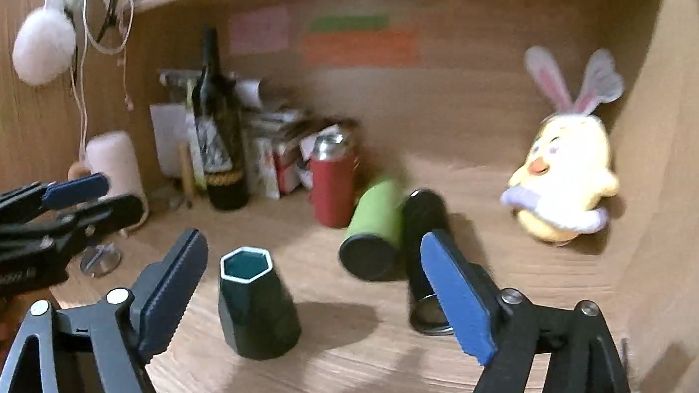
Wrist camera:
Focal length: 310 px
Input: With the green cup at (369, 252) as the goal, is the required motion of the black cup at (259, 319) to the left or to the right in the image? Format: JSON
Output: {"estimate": "right"}
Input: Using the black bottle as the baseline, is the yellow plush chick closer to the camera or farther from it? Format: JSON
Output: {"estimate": "closer"}
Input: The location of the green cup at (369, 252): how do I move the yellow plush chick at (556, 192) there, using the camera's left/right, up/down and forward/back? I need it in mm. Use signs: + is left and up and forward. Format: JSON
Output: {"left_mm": 235, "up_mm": -58, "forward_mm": 27}
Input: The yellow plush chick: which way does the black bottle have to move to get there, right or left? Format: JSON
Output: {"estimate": "right"}
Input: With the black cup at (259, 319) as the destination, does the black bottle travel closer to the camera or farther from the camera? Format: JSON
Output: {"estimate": "closer"}
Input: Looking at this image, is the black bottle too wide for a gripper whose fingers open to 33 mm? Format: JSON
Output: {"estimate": true}
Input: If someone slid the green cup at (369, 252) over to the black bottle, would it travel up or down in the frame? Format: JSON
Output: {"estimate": "up"}
